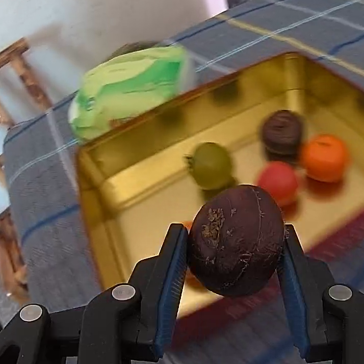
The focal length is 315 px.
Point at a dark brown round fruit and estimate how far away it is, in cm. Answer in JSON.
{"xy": [236, 247], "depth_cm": 10.1}
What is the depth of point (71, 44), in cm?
85.2
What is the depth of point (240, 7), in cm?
54.1
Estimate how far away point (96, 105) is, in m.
0.30
